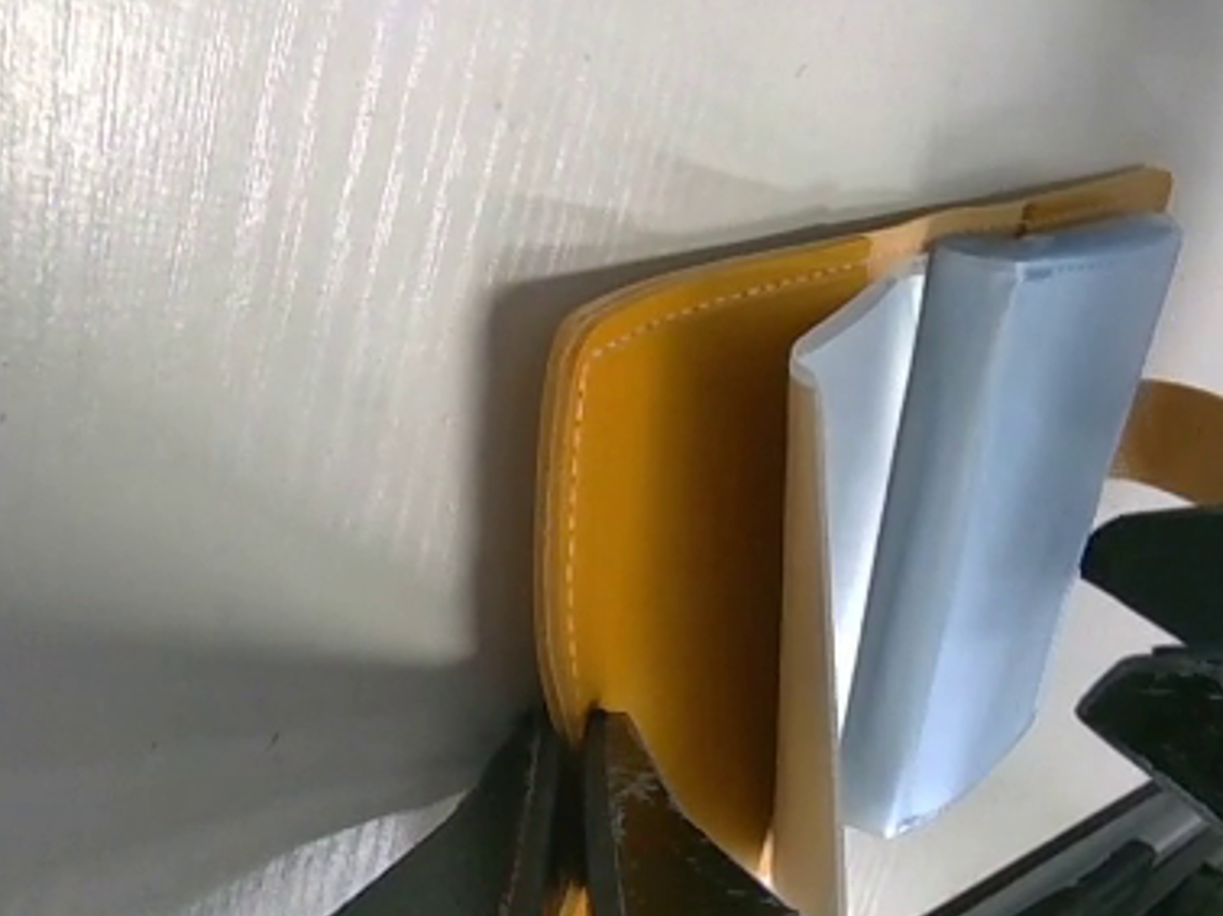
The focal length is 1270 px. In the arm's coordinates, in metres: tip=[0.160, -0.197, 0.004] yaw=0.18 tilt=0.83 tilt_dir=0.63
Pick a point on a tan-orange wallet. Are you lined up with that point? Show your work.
Tan-orange wallet: pixel (658, 593)
Where the gripper would land if lowered vertically: (560, 723)
Offset right in the image ≈ 0.010 m
Offset up in the image ≈ 0.016 m
Image right, in the arm's axes = (cos(yaw), sin(yaw)) = (cos(0.18), sin(0.18)) = (0.984, 0.179)
Image up, in the arm's axes = (-sin(yaw), cos(yaw)) = (-0.179, 0.984)
Move = offset right * image right + offset up * image up = 0.010 * (0.984, 0.179) + 0.016 * (-0.179, 0.984) = (0.007, 0.018) m
New position = tip + move = (0.160, -0.197) + (0.007, 0.018) = (0.167, -0.179) m
Length of the move = sqrt(0.007^2 + 0.018^2) = 0.019 m
Lined up (within 0.02 m)? 0.019 < 0.02, so yes
